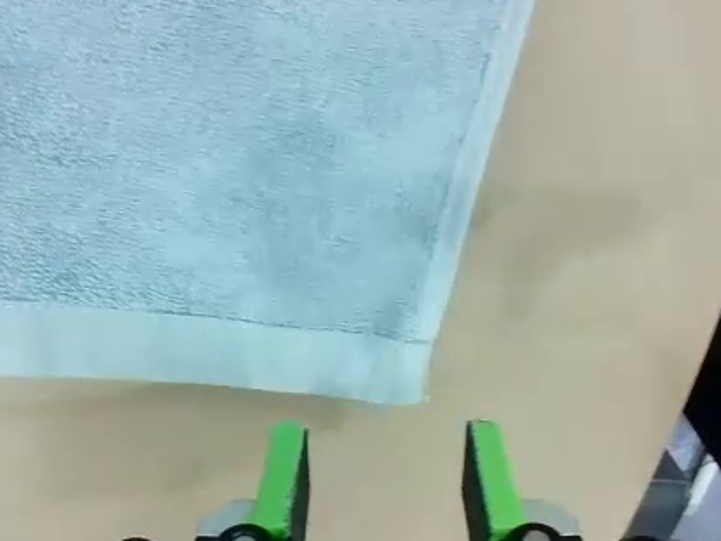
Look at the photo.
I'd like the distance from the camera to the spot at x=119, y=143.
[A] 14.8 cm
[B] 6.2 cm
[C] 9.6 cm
A
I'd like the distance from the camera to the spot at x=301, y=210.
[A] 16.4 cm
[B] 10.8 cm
A
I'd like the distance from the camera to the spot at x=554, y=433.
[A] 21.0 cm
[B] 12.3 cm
A
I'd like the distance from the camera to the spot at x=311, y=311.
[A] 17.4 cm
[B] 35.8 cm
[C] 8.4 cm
A
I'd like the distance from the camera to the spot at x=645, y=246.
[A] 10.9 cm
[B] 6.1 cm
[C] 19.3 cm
C
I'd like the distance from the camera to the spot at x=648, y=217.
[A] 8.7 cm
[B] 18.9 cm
B
